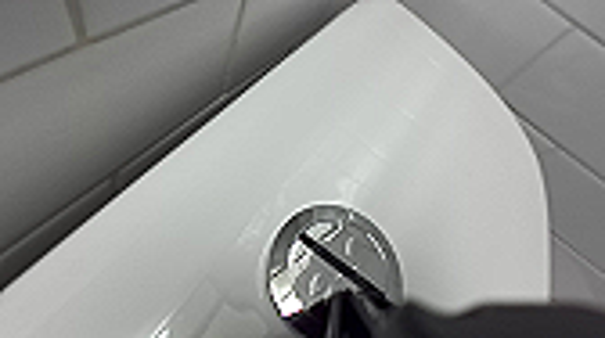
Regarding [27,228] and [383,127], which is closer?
[27,228]

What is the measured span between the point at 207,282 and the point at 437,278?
0.104 m

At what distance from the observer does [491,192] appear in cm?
19.0

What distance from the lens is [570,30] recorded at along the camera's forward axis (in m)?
0.243

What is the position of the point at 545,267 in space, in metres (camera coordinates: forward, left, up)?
(0.175, -0.136, -0.050)

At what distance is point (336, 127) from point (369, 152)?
22mm

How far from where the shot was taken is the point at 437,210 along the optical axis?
17.0cm

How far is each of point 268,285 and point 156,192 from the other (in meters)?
0.059

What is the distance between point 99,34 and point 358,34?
176mm

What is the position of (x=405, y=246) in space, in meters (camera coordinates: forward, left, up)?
(0.152, -0.051, -0.033)

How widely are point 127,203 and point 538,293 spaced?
0.201 m

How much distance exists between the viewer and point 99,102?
0.386ft

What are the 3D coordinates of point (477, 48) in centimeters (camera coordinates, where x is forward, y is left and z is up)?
(28.9, -16.2, 11.6)

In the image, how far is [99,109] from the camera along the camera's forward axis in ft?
0.395

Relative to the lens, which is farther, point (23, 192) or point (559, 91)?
point (559, 91)

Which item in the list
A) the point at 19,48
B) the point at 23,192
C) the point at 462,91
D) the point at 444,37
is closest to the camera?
the point at 19,48

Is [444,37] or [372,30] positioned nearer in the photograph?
[372,30]

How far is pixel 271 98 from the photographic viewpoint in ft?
0.568

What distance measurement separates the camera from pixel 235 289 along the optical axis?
0.397 feet

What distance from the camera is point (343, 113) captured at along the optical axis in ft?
0.601

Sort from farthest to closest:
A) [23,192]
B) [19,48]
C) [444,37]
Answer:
[444,37] → [23,192] → [19,48]

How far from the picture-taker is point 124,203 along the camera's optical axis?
0.408 ft

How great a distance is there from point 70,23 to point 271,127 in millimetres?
92
